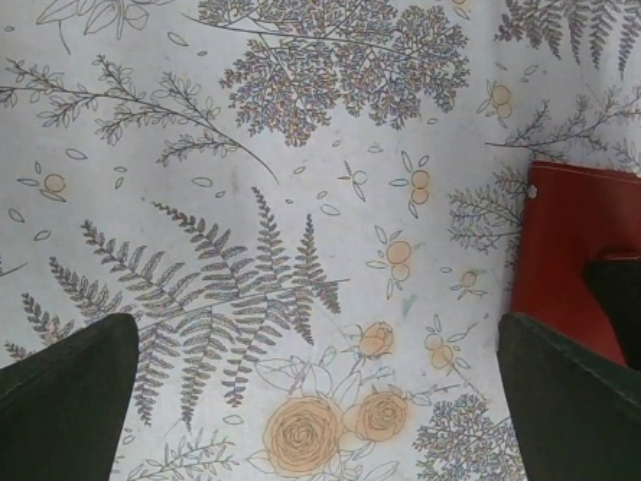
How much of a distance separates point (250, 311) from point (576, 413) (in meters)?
0.193

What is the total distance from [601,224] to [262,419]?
19.2 cm

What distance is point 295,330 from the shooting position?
0.947ft

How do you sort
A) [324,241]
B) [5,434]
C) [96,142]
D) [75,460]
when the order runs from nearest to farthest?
[5,434], [75,460], [96,142], [324,241]

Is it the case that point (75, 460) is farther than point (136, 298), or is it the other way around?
point (136, 298)

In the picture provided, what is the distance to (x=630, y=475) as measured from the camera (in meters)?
0.086

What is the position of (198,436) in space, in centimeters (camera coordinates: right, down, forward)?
(-5.5, 8.8, 28.0)

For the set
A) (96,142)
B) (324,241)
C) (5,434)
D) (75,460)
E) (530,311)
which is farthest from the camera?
(530,311)

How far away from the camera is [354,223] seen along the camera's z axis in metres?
0.292

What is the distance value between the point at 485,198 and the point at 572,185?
42mm

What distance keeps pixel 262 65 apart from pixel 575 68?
16.8cm

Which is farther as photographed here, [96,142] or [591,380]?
[96,142]

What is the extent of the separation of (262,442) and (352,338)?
6.4cm

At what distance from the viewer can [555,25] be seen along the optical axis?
12.39 inches

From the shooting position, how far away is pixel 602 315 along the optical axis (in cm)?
31.9

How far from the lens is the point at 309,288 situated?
28.9cm

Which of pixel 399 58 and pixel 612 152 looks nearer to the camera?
pixel 399 58

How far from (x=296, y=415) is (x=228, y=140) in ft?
0.431

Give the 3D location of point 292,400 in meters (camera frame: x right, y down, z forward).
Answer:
(-0.013, 0.076, 0.293)

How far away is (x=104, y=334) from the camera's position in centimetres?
12.7

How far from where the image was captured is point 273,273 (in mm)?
282

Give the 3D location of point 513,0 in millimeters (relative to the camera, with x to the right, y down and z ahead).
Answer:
(96, -119, 305)

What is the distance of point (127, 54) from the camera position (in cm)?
25.0
